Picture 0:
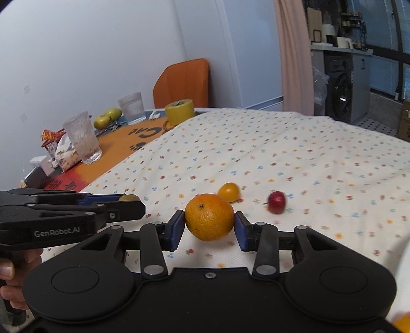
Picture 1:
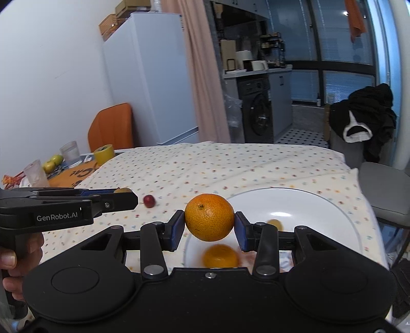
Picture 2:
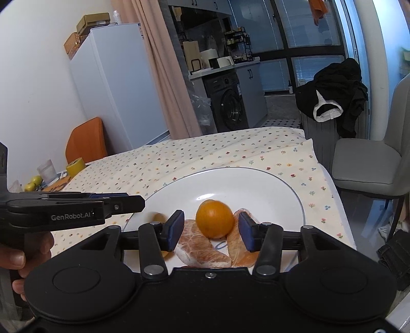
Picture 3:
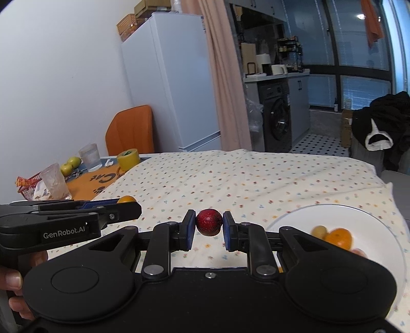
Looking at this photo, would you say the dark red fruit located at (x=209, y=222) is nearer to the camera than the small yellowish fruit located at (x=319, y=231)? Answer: Yes.
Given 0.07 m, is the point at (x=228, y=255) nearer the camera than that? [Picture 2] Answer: No.
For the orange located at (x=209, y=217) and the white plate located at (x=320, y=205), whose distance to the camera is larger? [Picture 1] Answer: The white plate is the farther one.
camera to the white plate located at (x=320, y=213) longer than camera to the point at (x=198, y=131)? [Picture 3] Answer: No.
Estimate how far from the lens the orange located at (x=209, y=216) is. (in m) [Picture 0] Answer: The depth is 0.130 m.
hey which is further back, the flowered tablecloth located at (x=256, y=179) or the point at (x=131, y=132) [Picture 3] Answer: It would be the point at (x=131, y=132).
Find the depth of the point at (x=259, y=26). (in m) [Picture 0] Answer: Estimated at 0.781 m.
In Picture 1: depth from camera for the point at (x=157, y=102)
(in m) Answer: About 1.055 m.
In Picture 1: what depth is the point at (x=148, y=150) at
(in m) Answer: Looks like 0.635 m.
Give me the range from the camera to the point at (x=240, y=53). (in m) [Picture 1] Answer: Estimated at 1.805 m.
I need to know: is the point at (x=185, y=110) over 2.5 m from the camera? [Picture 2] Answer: No.
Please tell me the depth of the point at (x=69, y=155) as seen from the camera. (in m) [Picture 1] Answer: Looks like 0.655 m.
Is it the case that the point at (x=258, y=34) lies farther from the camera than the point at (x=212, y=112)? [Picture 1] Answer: Yes.
